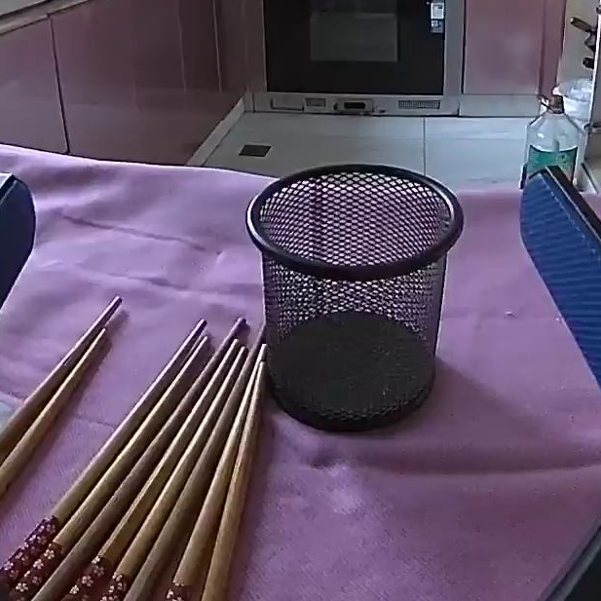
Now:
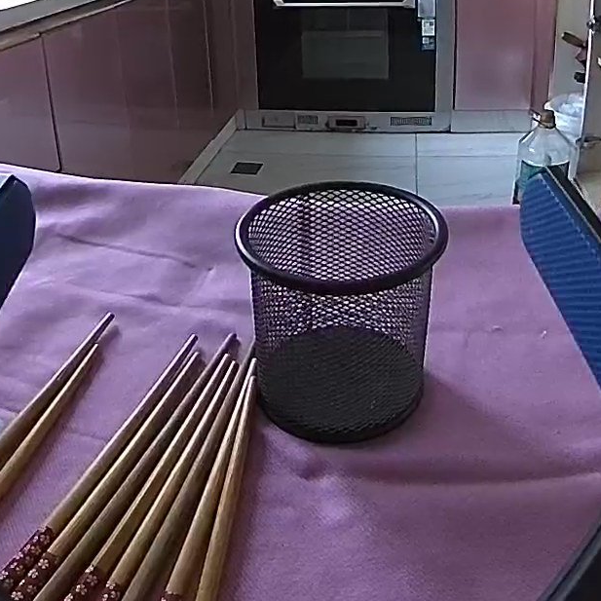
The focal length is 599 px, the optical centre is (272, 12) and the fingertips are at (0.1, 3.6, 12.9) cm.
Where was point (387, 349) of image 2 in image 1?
[399, 335]
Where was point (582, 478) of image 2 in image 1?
[597, 468]
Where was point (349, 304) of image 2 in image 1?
[361, 290]
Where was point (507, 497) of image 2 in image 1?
[522, 486]
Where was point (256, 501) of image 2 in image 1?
[266, 489]
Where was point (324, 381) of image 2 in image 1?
[335, 367]
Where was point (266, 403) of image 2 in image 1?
[276, 390]
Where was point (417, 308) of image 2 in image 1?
[431, 293]
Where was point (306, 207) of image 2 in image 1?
[318, 190]
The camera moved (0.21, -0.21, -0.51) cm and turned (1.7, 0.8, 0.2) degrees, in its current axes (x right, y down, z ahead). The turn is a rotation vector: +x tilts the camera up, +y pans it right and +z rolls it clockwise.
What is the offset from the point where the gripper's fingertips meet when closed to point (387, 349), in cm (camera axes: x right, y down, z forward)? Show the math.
Same point in image 1: (399, 335)
Lens distortion: too large to triangulate
Depth by eye ≈ 20.3 cm
Right of the camera ≈ 4.5 cm
Down from the camera ≈ 13.1 cm
Offset = (right, down, depth) − fingertips = (4.5, 13.1, 20.3) − (0.1, 3.6, 12.9) = (4.4, 9.5, 7.4) cm
Between the fingers? no
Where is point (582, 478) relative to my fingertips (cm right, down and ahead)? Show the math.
Same point in image 1: (597, 468)
Lens distortion: too large to triangulate
Depth by eye ≈ 15.9 cm
Right of the camera ≈ 12.4 cm
Down from the camera ≈ 18.6 cm
Offset = (right, down, depth) − fingertips = (12.4, 18.6, 15.9) − (0.1, 3.6, 12.9) = (12.3, 15.0, 3.0) cm
Between the fingers? no
